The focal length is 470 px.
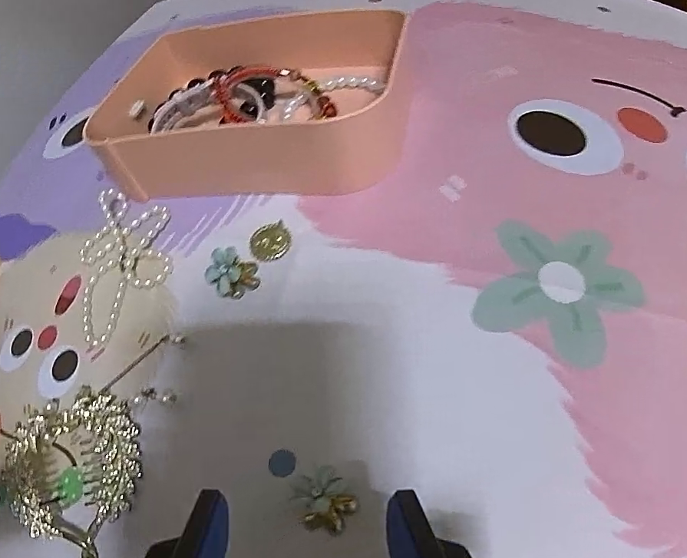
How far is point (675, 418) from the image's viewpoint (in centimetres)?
14.4

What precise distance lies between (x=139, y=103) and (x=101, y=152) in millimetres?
73

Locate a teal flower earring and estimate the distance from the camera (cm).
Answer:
(227,269), 21.6 cm

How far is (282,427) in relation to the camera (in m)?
0.17

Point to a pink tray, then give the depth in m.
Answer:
(250, 174), 0.230 m

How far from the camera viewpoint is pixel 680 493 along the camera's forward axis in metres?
0.13

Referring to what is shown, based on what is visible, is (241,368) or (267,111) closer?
(241,368)

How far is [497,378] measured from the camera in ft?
0.55

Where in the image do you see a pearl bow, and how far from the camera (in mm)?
(123, 257), 235 mm

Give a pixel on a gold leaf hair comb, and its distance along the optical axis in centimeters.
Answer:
(74,465), 17.1 centimeters

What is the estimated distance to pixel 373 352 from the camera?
0.590 ft

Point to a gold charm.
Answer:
(271, 240)

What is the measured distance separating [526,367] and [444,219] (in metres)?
0.08

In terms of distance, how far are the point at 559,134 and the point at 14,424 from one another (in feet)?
1.09

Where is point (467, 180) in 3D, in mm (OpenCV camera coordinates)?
(61, -50, 225)

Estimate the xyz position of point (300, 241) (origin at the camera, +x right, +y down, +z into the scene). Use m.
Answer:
(-0.020, -0.018, 0.218)

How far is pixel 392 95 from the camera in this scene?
0.687ft

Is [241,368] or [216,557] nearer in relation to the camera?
[216,557]

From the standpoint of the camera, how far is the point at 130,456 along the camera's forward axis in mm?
170

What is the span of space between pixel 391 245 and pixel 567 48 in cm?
23.8

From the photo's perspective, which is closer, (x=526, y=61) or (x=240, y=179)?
(x=240, y=179)

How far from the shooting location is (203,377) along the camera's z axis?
0.19m
